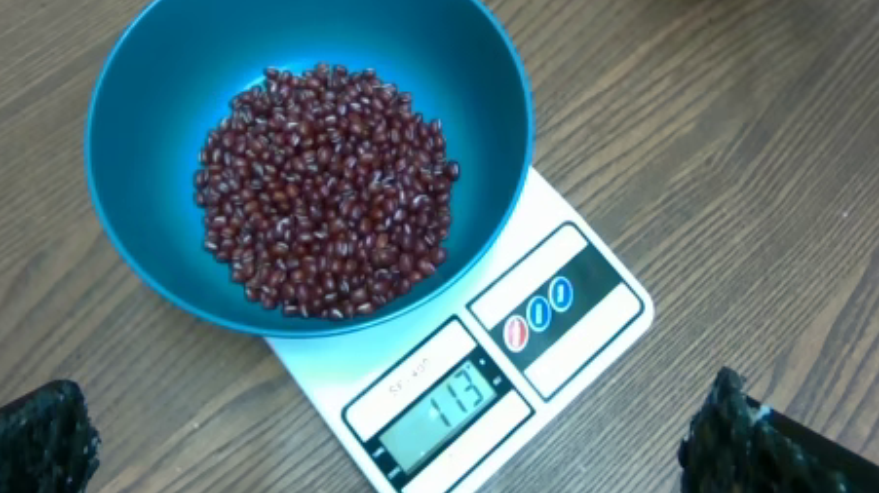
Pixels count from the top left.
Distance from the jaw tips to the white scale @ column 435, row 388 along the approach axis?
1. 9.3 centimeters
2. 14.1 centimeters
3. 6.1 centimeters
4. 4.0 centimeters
2
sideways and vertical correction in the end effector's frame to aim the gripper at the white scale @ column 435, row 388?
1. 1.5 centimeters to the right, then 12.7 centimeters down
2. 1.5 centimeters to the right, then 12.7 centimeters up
1
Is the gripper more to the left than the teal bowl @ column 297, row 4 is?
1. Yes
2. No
2
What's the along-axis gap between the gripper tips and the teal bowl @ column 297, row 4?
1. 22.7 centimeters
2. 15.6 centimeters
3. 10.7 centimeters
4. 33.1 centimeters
1
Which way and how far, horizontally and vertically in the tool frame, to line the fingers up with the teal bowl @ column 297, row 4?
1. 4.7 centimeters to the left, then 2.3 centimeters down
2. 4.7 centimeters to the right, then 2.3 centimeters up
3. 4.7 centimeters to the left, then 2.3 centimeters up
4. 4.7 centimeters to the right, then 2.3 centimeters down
3
